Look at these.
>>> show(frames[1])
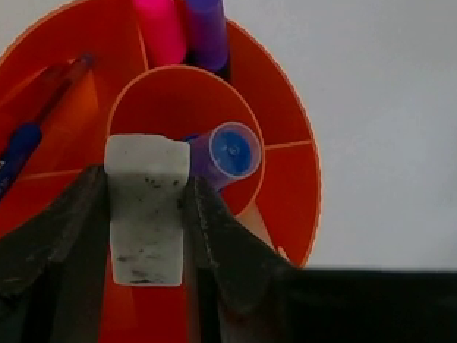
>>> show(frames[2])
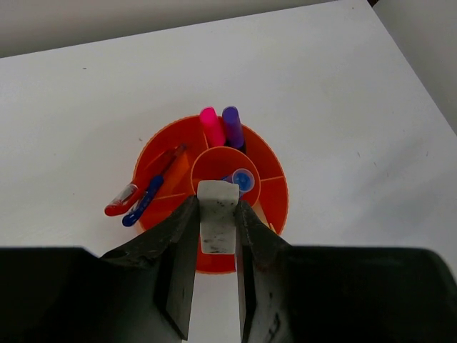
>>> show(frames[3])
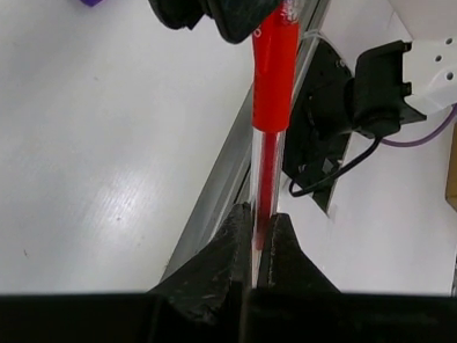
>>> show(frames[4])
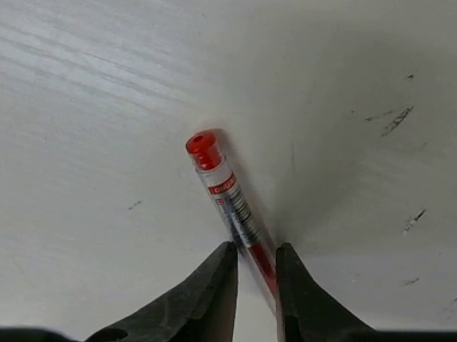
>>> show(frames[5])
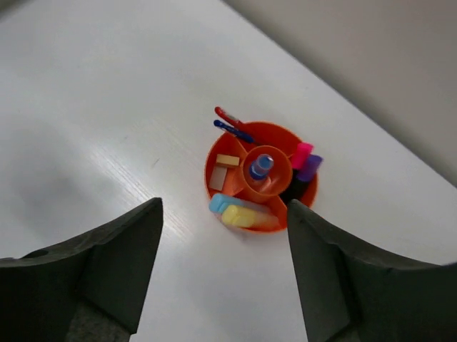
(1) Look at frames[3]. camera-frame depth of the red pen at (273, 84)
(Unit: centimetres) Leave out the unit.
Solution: 11.3
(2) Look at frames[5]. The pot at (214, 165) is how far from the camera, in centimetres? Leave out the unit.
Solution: 40.2
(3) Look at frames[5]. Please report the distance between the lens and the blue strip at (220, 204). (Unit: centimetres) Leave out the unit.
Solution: 32.1
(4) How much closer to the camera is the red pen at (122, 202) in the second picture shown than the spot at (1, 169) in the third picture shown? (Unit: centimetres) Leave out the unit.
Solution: 14.3
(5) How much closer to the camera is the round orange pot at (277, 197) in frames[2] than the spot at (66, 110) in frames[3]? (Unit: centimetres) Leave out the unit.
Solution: 8.2
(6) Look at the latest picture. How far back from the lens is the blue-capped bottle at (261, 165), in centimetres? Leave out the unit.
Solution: 30.2
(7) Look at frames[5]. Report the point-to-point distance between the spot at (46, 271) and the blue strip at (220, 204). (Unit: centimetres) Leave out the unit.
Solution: 26.3
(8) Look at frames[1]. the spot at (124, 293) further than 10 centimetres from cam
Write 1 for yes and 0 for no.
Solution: 1
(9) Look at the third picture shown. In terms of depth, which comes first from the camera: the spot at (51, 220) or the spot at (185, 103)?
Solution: spot at (51, 220)
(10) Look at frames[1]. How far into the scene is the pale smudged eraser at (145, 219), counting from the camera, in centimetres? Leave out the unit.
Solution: 15.3
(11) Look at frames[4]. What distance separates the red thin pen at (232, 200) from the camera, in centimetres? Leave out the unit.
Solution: 13.2
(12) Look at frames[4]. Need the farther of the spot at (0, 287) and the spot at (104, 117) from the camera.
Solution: spot at (0, 287)
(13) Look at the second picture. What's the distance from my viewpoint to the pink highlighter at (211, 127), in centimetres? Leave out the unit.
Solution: 25.6
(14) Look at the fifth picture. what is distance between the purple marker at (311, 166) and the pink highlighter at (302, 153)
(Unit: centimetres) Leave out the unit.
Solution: 2.1
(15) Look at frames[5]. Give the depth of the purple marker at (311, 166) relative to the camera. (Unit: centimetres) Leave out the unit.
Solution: 35.8
